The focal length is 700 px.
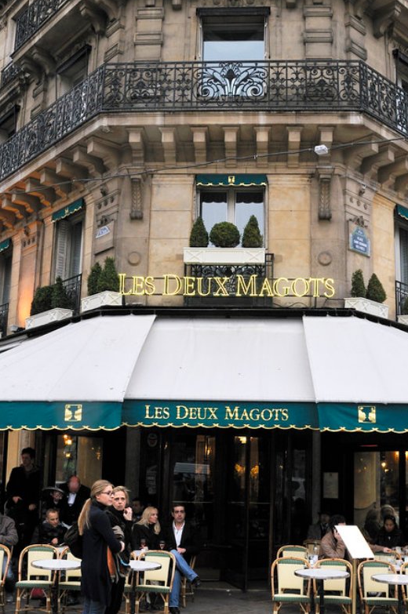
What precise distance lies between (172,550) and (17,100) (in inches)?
437

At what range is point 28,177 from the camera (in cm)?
1367

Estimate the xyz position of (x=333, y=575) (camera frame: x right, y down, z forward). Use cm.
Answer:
(145, 301, 767)

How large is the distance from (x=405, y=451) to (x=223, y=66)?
7.46m

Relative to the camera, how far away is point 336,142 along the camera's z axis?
1174cm

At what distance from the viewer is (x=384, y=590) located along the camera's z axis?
821 cm

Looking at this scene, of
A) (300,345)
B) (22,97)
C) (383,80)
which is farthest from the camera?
(22,97)

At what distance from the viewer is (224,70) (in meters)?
12.1

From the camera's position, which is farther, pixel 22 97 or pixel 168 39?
pixel 22 97

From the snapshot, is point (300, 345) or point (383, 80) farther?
point (383, 80)

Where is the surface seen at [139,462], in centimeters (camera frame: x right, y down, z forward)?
(-107, 258, 1147)

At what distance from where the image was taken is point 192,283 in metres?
11.4

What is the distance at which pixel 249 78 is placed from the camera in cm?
1189

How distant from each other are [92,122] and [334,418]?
6.55 meters

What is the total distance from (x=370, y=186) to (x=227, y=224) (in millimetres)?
2780

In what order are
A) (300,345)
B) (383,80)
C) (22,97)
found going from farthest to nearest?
(22,97), (383,80), (300,345)

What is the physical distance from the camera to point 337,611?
31.4ft

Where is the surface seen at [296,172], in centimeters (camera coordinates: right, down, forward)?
(157, -227, 1190)

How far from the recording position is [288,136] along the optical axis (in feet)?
38.2

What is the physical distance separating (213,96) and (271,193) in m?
1.87

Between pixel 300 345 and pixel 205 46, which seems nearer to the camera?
pixel 300 345

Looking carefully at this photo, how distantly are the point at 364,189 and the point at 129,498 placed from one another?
6.57 m

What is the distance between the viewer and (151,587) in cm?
829
